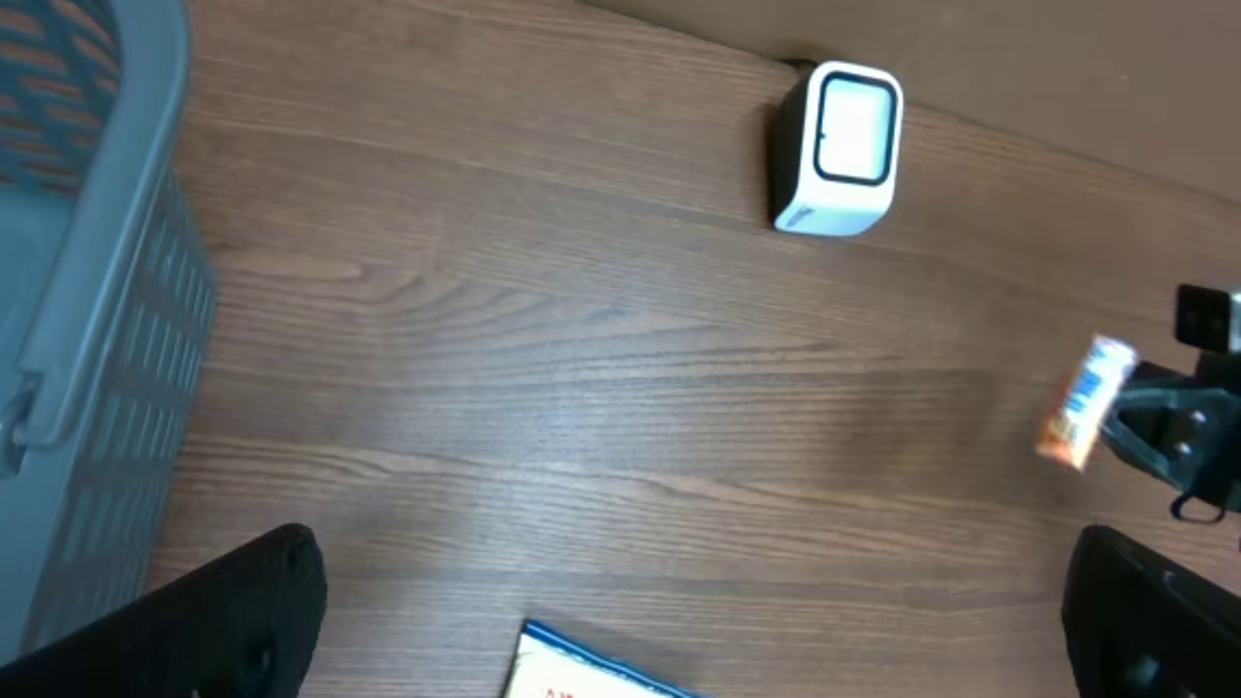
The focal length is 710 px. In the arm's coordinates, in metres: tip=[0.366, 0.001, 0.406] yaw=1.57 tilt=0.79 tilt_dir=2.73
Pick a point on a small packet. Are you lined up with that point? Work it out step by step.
Small packet: at (1067, 435)
Going straight down, the gripper lands at: (445, 506)
Gap right in the picture ≈ 0.312 m
Gap up in the picture ≈ 0.042 m
Picture right, in the arm's axes = (cos(yaw), sin(yaw)) = (cos(1.57), sin(1.57)) = (0.001, 1.000)
Picture up, in the arm's axes = (-sin(yaw), cos(yaw)) = (-1.000, 0.001)
Move = gap right * picture right + gap up * picture up = 0.312 * (0.001, 1.000) + 0.042 * (-1.000, 0.001) = (-0.042, 0.312) m
Goal = tip + move = (0.366, 0.001) + (-0.042, 0.312) = (0.324, 0.313) m
Distance to move = sqrt((-0.042)^2 + 0.312^2) = 0.315 m
Lined up (within 0.02 m)? 0.315 >= 0.02, so no
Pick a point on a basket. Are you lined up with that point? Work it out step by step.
Basket: at (94, 258)
Going straight down, the gripper lands at: (445, 506)
Gap right in the picture ≈ -0.122 m
Gap up in the picture ≈ 0.073 m
Picture right, in the arm's axes = (cos(yaw), sin(yaw)) = (cos(1.57), sin(1.57)) = (0.001, 1.000)
Picture up, in the arm's axes = (-sin(yaw), cos(yaw)) = (-1.000, 0.001)
Move = gap right * picture right + gap up * picture up = -0.122 * (0.001, 1.000) + 0.073 * (-1.000, 0.001) = (-0.073, -0.122) m
Goal = tip + move = (0.366, 0.001) + (-0.073, -0.122) = (0.293, -0.121) m
Distance to move = sqrt((-0.073)^2 + (-0.122)^2) = 0.142 m
Lined up (within 0.02 m)? 0.142 >= 0.02, so no
